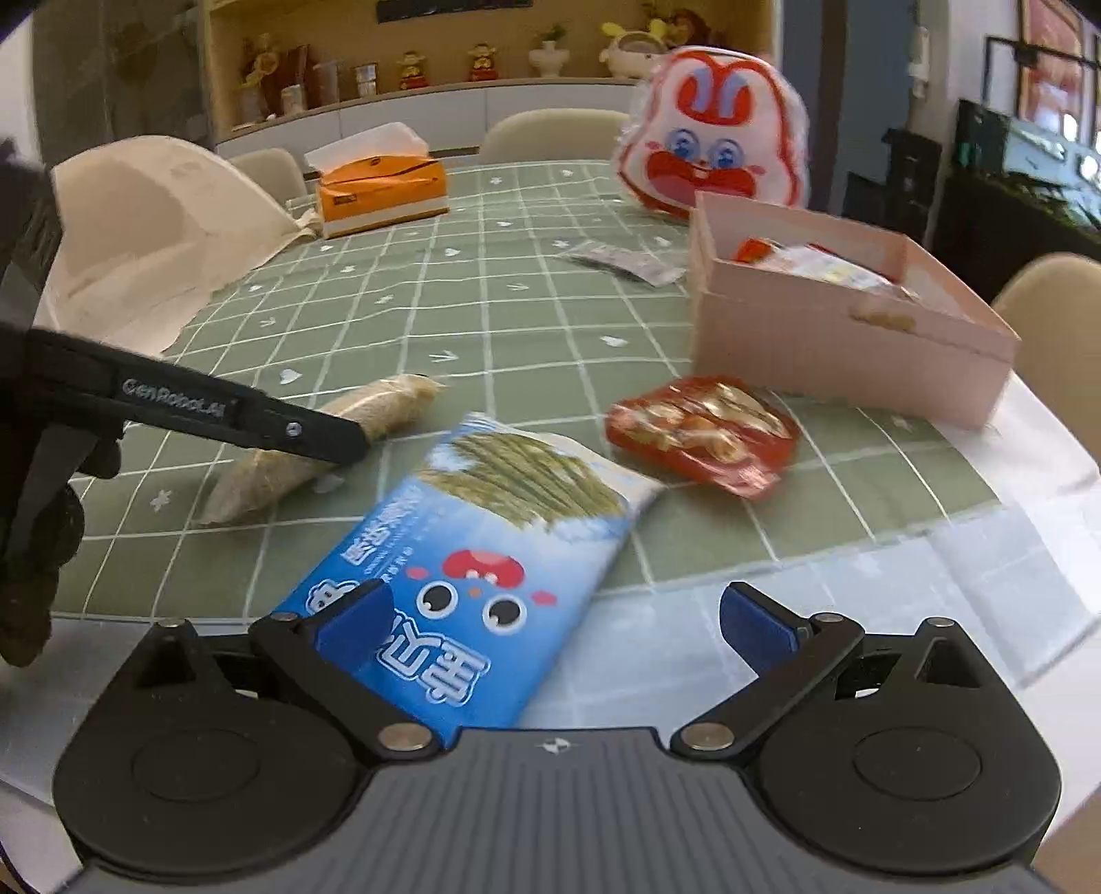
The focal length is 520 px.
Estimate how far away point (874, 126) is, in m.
1.909
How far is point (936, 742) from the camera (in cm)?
4.5
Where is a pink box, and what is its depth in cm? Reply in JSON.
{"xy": [847, 344], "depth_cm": 23.7}
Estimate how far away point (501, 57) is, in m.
1.246
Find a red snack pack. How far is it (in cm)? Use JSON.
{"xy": [702, 434], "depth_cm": 20.7}
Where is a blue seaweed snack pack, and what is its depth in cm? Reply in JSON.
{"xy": [482, 558], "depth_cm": 15.7}
